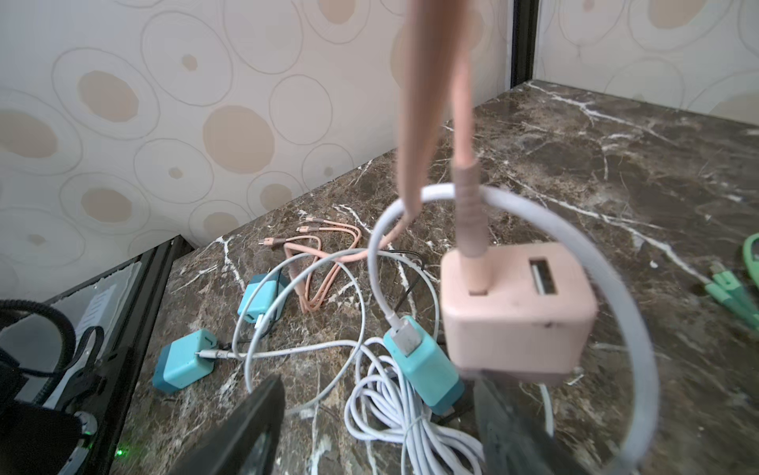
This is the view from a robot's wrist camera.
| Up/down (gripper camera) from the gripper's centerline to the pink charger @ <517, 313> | up |
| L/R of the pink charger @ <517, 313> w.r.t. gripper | right |
